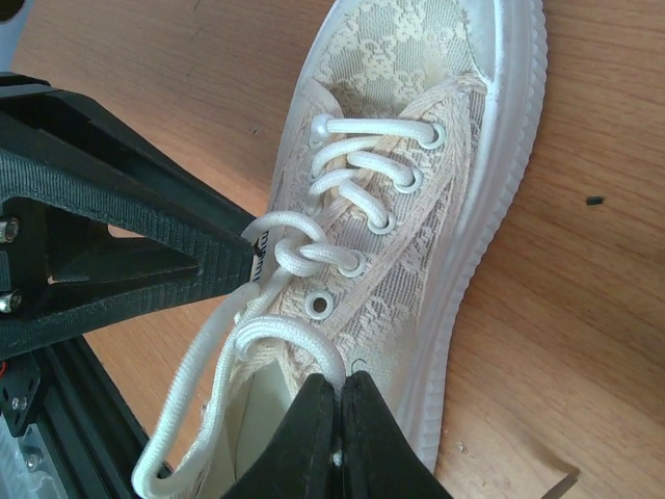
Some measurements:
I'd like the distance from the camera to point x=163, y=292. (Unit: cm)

12.1

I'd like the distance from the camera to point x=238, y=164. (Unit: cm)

25.0

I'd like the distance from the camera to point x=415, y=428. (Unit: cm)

14.2

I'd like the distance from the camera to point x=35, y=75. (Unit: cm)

45.2

